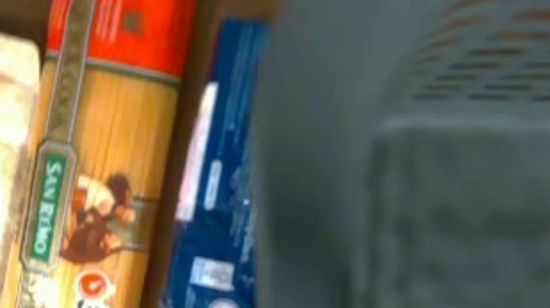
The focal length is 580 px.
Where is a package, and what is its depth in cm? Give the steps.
Position in the image: (121, 11)
Endpoints: (31, 191), (156, 211)
Apparent span = √((156 − 31)² + (211 − 191)²) = 127 px
Real span ≈ 7.7 cm
Distance = focal length × real span / apparent span = 580 × 7.7 / 127 = 35.2 cm
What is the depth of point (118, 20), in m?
0.344
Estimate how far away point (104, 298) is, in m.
0.359
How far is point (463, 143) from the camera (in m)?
0.351
